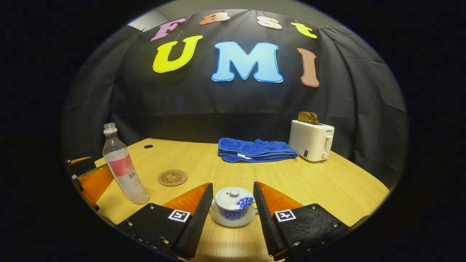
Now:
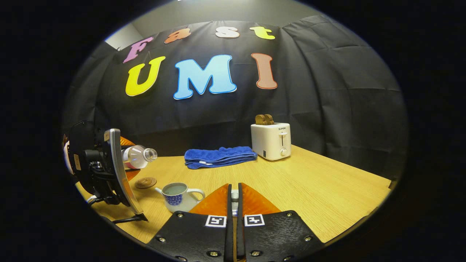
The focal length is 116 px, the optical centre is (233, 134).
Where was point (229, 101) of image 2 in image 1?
[272, 91]
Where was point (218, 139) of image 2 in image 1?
[255, 130]
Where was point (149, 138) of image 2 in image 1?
[176, 119]
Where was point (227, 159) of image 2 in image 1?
[268, 155]
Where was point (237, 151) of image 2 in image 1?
[276, 147]
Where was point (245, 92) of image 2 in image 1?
[289, 86]
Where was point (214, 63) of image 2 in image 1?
[259, 50]
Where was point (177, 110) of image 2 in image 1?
[214, 93]
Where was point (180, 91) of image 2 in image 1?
[219, 72]
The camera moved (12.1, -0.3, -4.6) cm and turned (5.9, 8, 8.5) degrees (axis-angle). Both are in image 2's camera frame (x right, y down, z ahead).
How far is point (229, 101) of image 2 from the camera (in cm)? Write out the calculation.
Same point in image 1: (272, 91)
Lens distortion: too large to triangulate
Estimated depth ~ 65.2 cm
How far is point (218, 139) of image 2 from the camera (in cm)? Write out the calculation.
Same point in image 1: (255, 130)
Lens distortion: small
Corrected for the turn = (255, 130) rotated by (-5.9, -8, -8.5) degrees = (239, 140)
Disparity in x = 239 - 218 = 21 px
Pixels from centre = 239 - 233 = 6 px
Depth = (focal length * move right - pixels from centre * move ahead) / disparity = (116 * 12.1 - 6 * (-4.6)) / 21 = (1403.6 - (-27.6)) / 21 = 1431.2 / 21 = 68.2 cm
